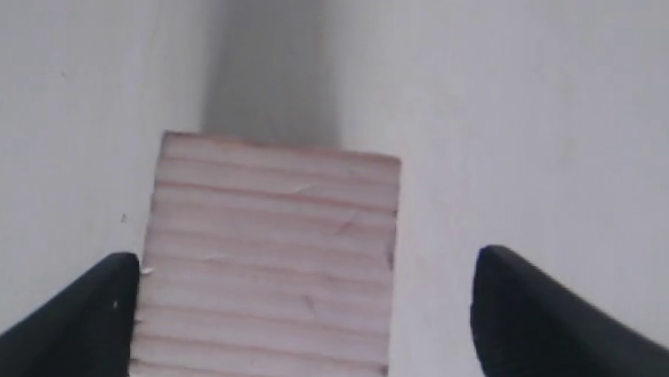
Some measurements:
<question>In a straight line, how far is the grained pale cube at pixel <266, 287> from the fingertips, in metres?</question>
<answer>My estimate: 0.014 m.</answer>
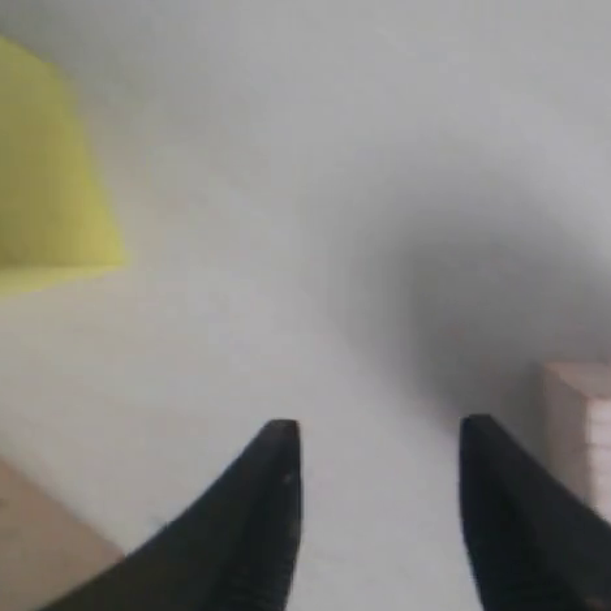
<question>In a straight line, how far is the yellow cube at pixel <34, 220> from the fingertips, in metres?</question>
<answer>My estimate: 0.100 m.</answer>
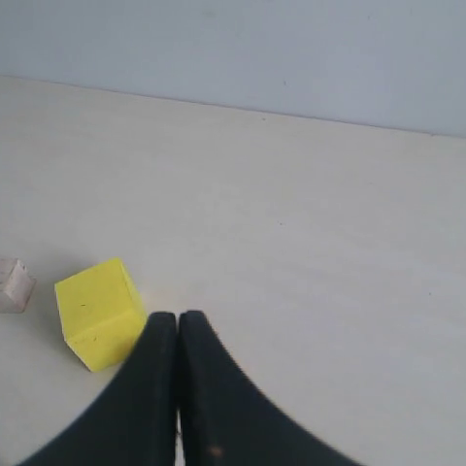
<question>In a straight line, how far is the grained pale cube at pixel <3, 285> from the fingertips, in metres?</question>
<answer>My estimate: 0.384 m.</answer>
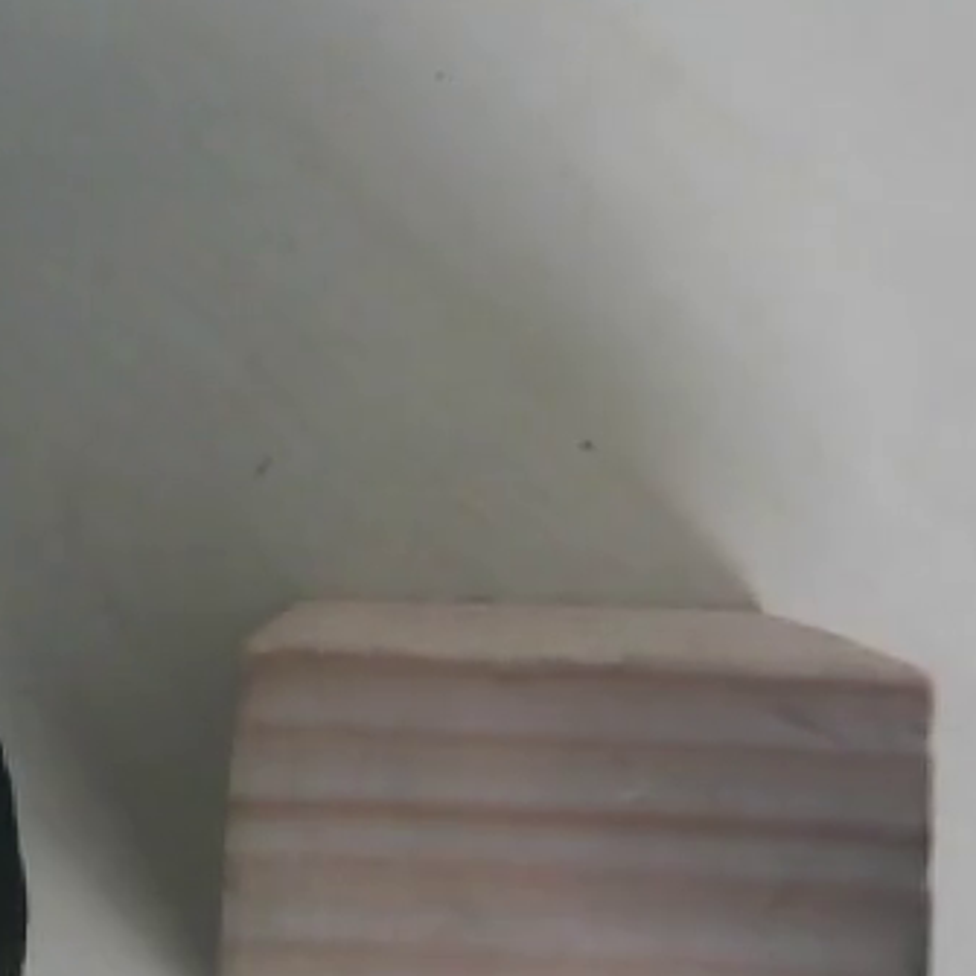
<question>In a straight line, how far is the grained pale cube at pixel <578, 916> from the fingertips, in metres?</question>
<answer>My estimate: 0.020 m.</answer>
